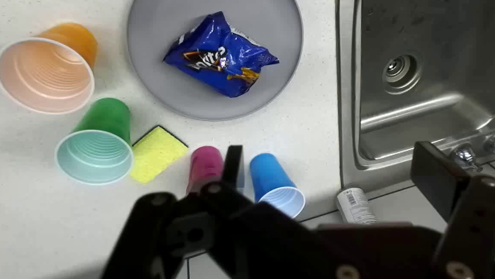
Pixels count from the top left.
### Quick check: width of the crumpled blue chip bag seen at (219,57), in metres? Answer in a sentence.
To fit around the crumpled blue chip bag seen at (219,57), the fingers should spread 0.123 metres.

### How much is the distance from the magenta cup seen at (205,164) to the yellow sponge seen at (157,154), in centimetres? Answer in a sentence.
The straight-line distance between the magenta cup seen at (205,164) and the yellow sponge seen at (157,154) is 8.9 centimetres.

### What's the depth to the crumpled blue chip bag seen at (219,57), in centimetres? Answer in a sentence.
Seen from the camera, the crumpled blue chip bag seen at (219,57) lies at a depth of 44.1 centimetres.

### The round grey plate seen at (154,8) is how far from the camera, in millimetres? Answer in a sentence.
Looking through the camera, the round grey plate seen at (154,8) is about 437 millimetres away.

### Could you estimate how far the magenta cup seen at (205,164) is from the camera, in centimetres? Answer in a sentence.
Looking through the camera, the magenta cup seen at (205,164) is about 53.4 centimetres away.

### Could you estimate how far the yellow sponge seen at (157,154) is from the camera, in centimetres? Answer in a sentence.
The range from the camera to the yellow sponge seen at (157,154) is 54.7 centimetres.

